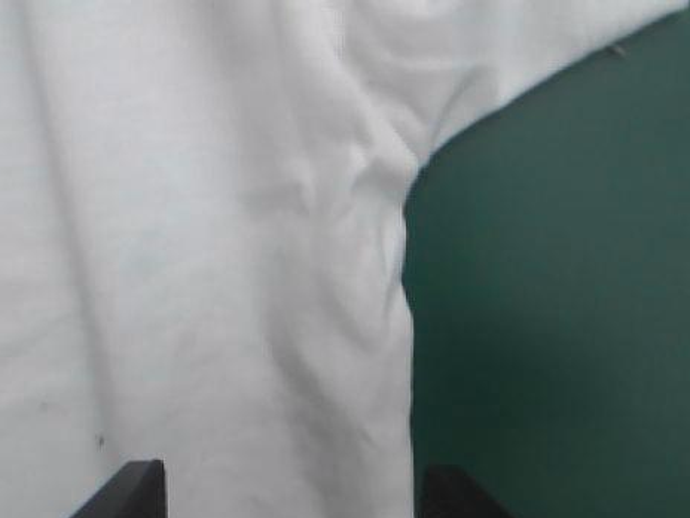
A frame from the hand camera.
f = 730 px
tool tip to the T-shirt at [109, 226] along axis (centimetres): 7
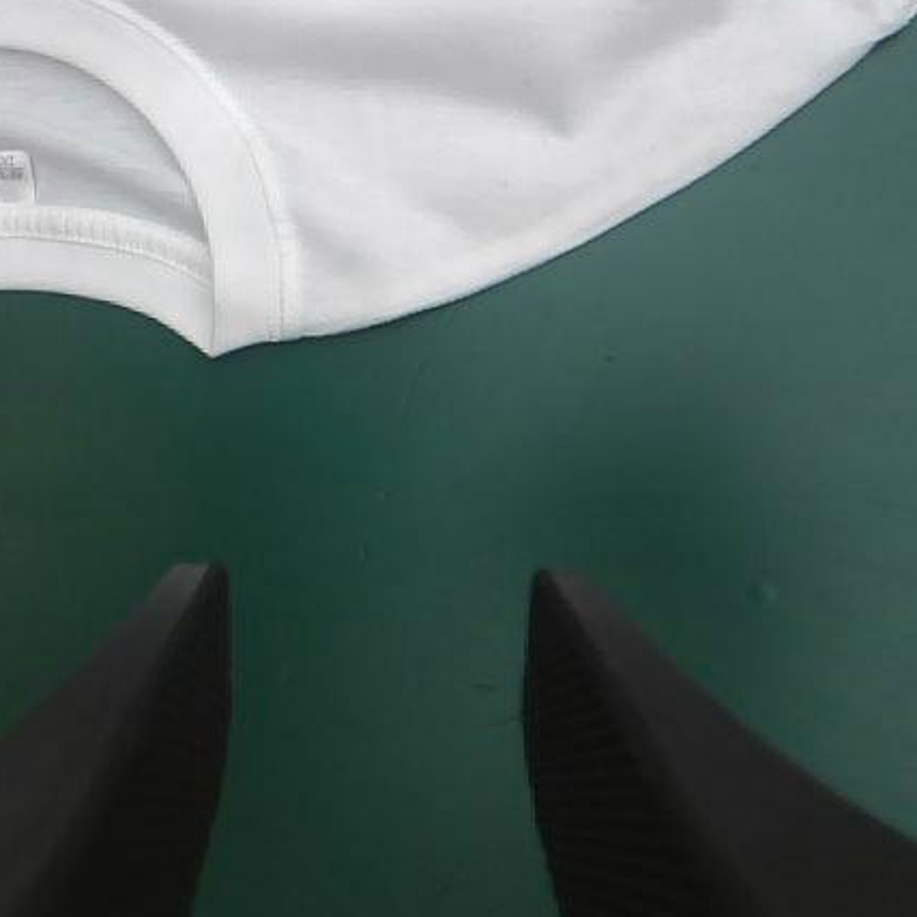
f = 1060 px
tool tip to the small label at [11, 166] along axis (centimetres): 23
